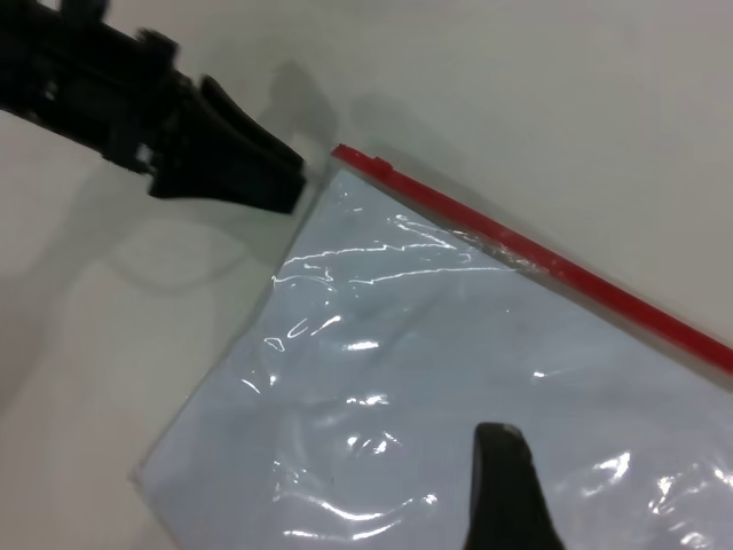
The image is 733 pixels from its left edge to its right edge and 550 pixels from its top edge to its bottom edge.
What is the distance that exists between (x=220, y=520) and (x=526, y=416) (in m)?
0.156

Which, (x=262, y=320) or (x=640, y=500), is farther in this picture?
(x=262, y=320)

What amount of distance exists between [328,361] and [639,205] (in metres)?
0.159

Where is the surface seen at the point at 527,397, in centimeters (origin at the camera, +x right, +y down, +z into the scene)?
(7.0, 4.9, 29.4)

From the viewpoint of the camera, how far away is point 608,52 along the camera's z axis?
0.334 metres

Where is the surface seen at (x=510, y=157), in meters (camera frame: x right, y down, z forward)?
(0.073, -0.060, 0.340)

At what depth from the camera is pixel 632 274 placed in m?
0.293

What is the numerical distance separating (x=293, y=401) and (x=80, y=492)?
0.141 metres

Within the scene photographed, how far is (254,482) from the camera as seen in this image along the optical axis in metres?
0.338

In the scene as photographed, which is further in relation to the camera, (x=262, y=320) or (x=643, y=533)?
(x=262, y=320)

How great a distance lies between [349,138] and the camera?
38.8 cm

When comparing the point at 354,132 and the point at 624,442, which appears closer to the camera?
the point at 624,442

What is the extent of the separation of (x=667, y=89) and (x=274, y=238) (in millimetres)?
206

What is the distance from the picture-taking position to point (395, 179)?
361mm

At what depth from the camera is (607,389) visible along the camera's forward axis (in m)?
0.283

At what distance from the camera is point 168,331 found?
0.396m

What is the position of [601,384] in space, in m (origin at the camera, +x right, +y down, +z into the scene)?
(0.098, 0.042, 0.284)

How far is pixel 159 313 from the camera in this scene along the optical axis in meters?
0.404

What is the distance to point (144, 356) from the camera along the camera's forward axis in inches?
15.77

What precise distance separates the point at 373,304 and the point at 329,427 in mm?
63

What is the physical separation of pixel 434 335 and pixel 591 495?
3.73 inches
